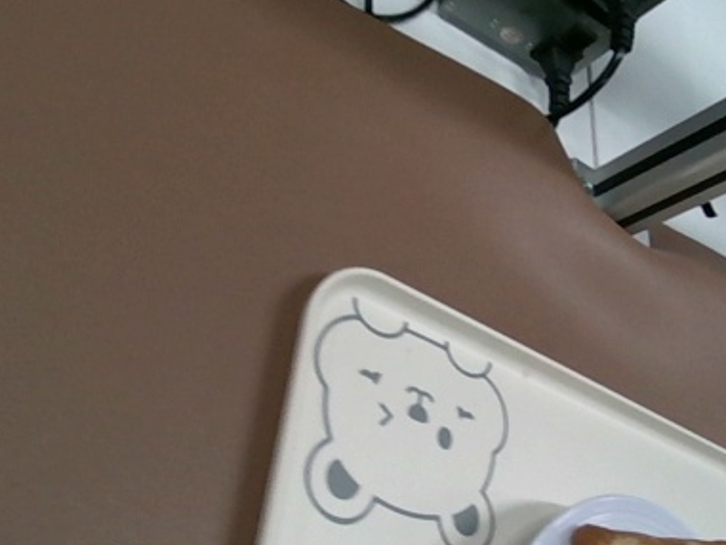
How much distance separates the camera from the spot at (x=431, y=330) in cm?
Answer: 36.2 cm
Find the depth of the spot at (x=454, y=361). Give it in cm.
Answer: 36.5 cm
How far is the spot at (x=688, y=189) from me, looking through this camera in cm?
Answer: 44.2 cm
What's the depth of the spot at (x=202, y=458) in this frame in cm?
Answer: 27.5 cm
